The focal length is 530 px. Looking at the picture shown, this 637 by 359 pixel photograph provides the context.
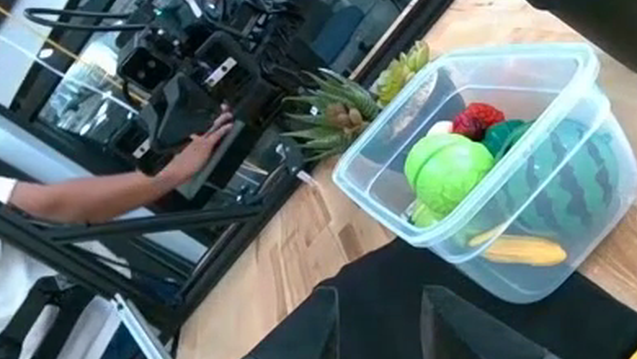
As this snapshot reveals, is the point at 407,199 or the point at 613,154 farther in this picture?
the point at 407,199

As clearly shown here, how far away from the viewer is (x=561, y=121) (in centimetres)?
22.7

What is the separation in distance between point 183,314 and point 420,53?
21.95 inches

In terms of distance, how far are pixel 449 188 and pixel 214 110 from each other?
1.107 feet

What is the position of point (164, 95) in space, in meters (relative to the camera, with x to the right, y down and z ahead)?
(-0.159, -0.086, 0.559)

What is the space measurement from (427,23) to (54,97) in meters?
3.251

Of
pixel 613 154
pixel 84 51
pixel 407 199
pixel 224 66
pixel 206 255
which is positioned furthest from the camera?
pixel 84 51

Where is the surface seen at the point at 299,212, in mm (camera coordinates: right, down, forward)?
(-24, 44, 686)

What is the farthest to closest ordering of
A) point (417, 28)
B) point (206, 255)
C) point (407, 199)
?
1. point (206, 255)
2. point (417, 28)
3. point (407, 199)

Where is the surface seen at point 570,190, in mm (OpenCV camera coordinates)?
(117, 5, 240)

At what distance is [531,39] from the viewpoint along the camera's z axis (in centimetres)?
47.2

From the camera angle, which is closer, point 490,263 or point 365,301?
point 490,263

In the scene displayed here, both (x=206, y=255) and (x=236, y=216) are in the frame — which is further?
(x=206, y=255)

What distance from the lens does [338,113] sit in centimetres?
44.8

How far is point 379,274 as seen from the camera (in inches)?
15.48

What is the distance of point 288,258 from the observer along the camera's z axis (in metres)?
0.620

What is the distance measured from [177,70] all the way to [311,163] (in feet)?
0.801

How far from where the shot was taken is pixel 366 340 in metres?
0.352

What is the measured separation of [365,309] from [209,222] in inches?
17.04

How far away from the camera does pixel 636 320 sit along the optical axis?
21.9 cm

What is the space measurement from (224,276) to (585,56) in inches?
25.12

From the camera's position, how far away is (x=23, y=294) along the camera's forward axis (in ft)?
3.065

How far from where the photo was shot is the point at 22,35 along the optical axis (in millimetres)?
3434
